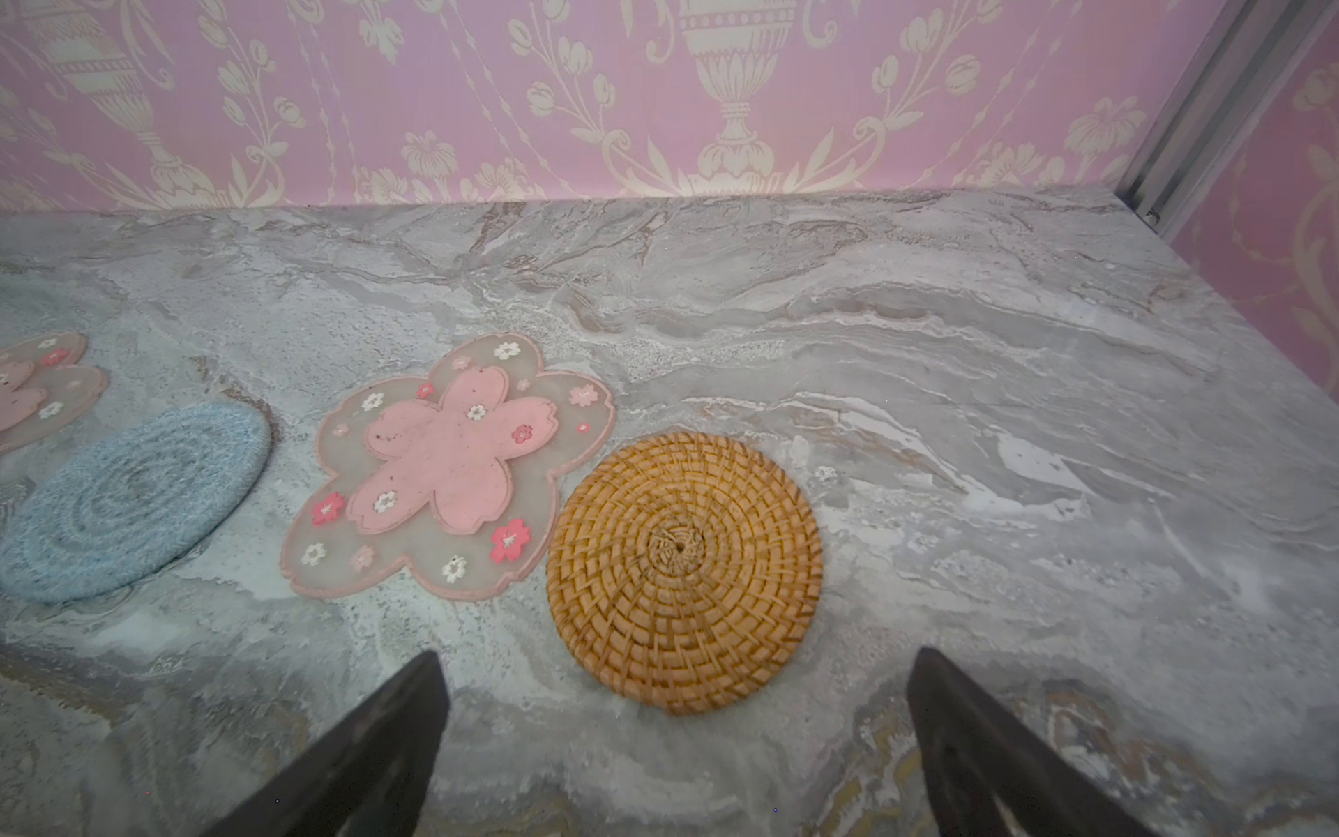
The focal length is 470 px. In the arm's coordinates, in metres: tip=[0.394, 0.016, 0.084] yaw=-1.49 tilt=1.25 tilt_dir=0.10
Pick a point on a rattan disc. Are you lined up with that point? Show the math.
Rattan disc: at (685, 573)
Where the gripper would land if it went straight down: (686, 757)
Gap right in the picture ≈ 0.001 m
Gap up in the picture ≈ 0.054 m
Picture right, in the arm's axes = (cos(yaw), sin(yaw)) = (cos(-1.49), sin(-1.49)) = (0.081, -0.997)
Picture up, in the arm's axes = (-sin(yaw), cos(yaw)) = (0.997, 0.081)
Move = gap right * picture right + gap up * picture up = 0.001 * (0.081, -0.997) + 0.054 * (0.997, 0.081) = (0.054, 0.003) m
New position = tip + move = (0.394, 0.016) + (0.054, 0.003) = (0.448, 0.019) m
Length of the move = sqrt(0.054^2 + 0.003^2) = 0.054 m
Lined up (within 0.02 m)? 0.054 >= 0.02, so no
